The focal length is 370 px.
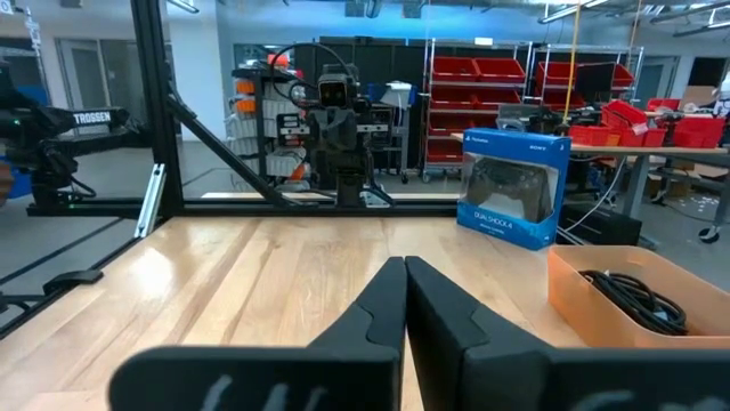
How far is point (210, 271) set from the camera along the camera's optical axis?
519 millimetres

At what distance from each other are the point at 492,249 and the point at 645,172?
310.7 cm

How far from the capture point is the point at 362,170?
74.5 cm

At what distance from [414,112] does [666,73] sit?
3354 mm

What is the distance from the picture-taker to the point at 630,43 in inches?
183.16

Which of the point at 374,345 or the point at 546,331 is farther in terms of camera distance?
the point at 546,331

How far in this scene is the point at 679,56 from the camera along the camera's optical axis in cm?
466.3

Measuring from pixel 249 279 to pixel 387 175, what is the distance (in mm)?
4360

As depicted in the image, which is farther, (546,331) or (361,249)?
(361,249)

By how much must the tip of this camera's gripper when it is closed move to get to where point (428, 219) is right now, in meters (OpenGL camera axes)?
(0.113, -0.007, -0.640)

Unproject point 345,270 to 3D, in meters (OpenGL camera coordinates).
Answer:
(-0.032, -0.090, -0.532)

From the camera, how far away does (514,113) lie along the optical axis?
3046 millimetres

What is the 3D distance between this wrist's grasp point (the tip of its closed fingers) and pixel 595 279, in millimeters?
345

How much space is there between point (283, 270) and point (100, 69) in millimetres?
5665

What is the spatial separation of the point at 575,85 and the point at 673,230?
171.1 centimetres

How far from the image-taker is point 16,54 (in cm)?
305.2

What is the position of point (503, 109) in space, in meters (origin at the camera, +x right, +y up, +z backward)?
(1.175, 0.845, -3.171)

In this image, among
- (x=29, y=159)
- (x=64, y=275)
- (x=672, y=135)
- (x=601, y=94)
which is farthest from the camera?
(x=601, y=94)

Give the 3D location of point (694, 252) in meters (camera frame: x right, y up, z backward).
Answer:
(2.362, -0.329, -2.643)

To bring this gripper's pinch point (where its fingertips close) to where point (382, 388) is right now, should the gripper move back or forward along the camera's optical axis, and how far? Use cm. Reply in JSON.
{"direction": "back", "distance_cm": 7.4}

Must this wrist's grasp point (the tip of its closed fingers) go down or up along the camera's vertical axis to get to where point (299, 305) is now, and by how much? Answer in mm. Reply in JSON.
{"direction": "down", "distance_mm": 99}

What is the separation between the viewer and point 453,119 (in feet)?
14.446

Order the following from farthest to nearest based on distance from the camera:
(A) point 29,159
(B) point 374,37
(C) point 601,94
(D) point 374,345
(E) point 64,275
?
1. (B) point 374,37
2. (C) point 601,94
3. (A) point 29,159
4. (E) point 64,275
5. (D) point 374,345

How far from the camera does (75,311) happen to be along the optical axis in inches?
16.48

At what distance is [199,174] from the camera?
4.436 m

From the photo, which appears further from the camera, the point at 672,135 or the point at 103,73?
the point at 103,73

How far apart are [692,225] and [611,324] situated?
3.923 m
